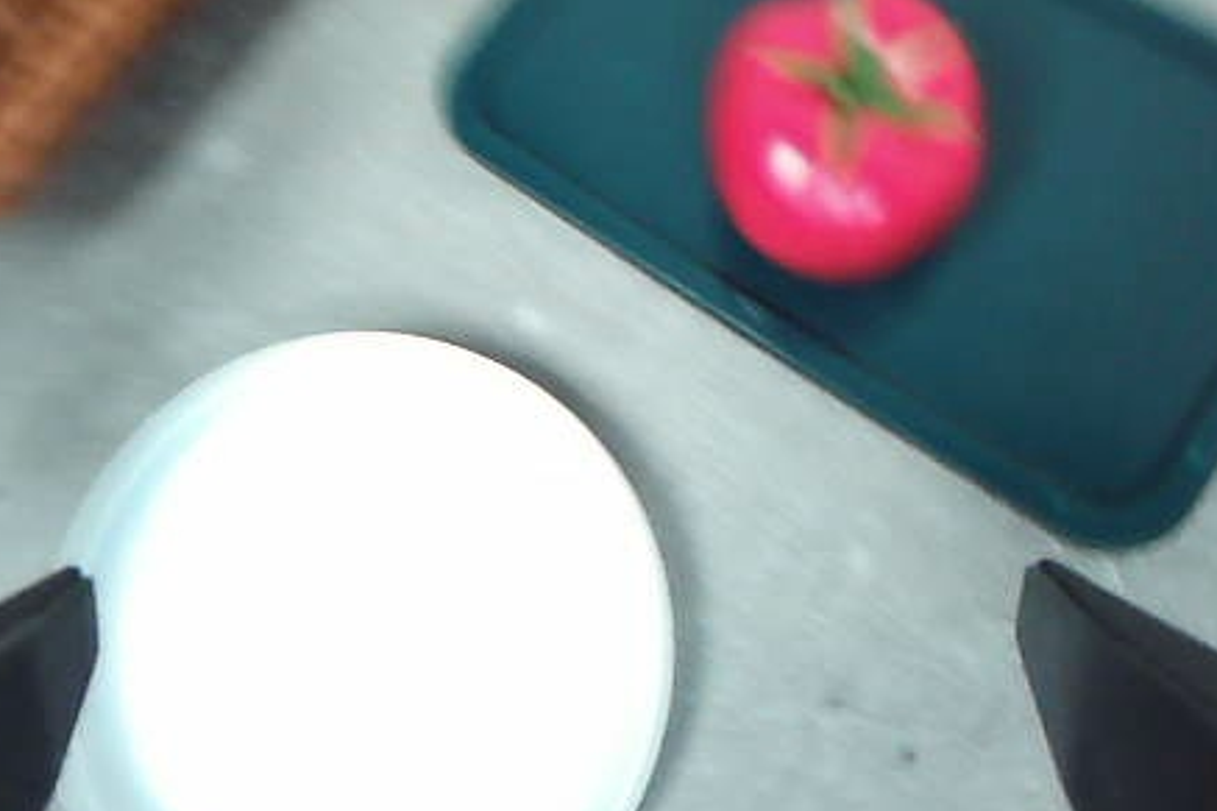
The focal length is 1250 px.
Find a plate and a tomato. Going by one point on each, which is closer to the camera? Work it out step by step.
Plate: at (371, 731), depth ≈ 37.7 cm
Tomato: at (848, 104), depth ≈ 33.7 cm
Depths: 33.7 < 37.7
Closer to the camera: tomato
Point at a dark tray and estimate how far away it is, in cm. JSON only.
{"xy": [1081, 349], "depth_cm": 37.7}
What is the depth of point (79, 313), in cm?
43.0
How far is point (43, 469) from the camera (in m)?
0.418
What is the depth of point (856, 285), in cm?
39.1
